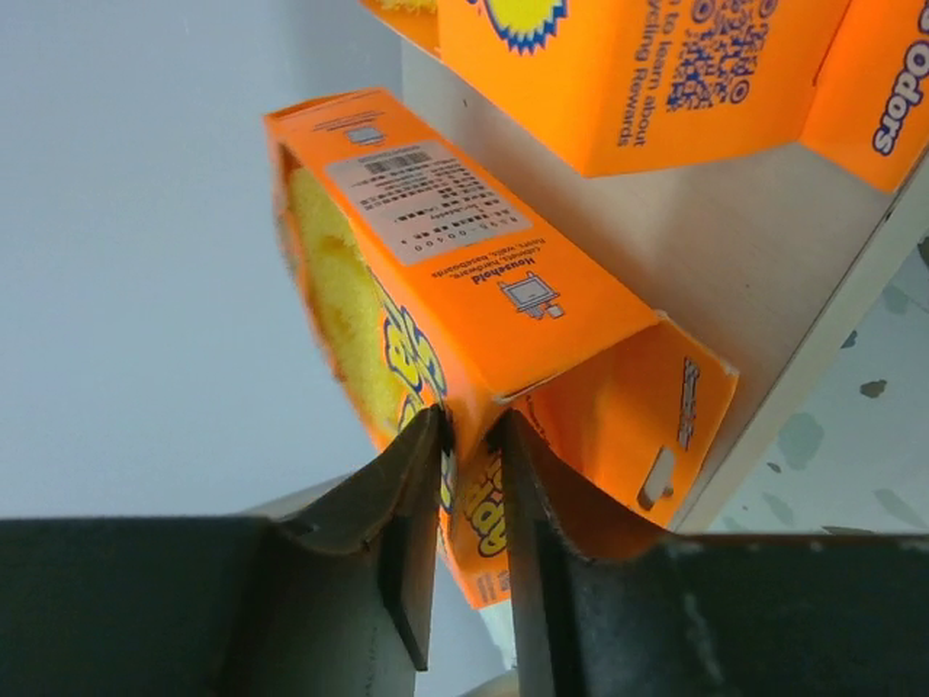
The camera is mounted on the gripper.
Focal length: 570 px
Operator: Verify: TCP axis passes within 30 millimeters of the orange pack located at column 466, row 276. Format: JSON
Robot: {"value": false}
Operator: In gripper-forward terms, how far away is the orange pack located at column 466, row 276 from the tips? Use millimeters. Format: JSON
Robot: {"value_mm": 12}
